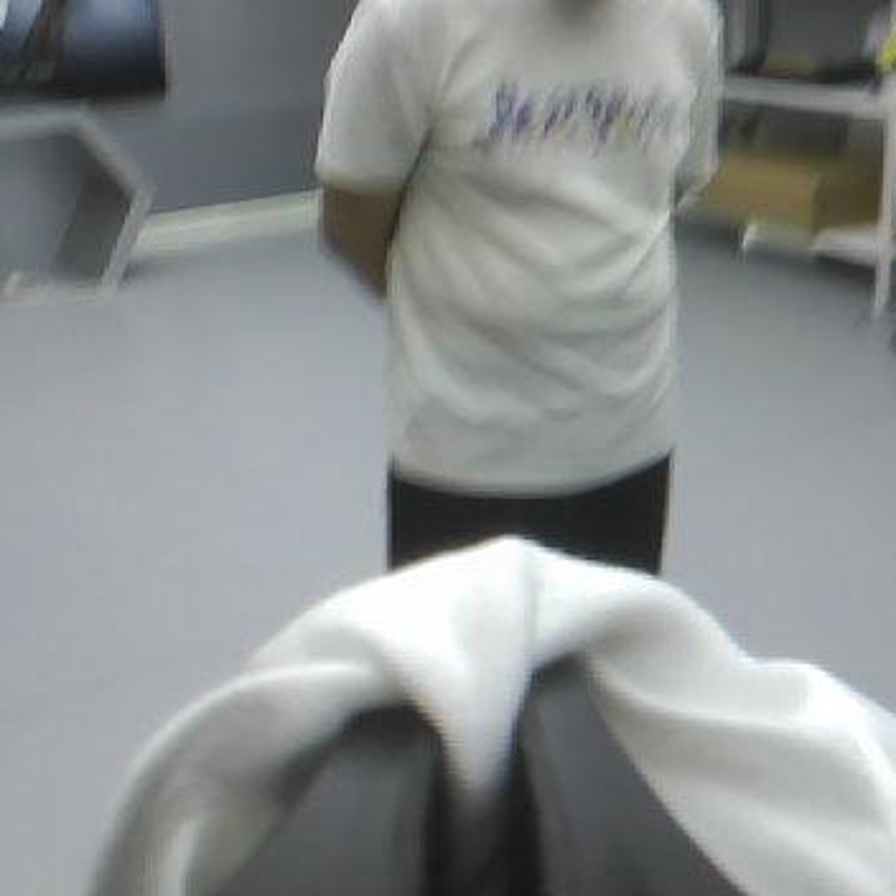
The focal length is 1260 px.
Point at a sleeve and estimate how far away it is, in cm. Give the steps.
Pixel: (378, 110)
Opposite edges: (367, 189), (391, 7)
Span in the image = √((391 − 367)² + (189 − 7)²) = 184 px
Actual span ≈ 19.7 cm
Distance from the camera = focal length × actual span / span in the image = 1260 × 19.7 / 184 = 134.9 cm
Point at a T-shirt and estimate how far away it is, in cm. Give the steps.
Pixel: (538, 110)
Opposite edges: (324, 181), (671, 233)
Span in the image = √((671 − 324)² + (233 − 181)²) = 351 px
Actual span ≈ 40.9 cm
Distance from the camera = focal length × actual span / span in the image = 1260 × 40.9 / 351 = 146.8 cm
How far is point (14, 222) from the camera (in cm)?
516.8
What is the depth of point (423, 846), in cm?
8.5
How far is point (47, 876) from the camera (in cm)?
204.6
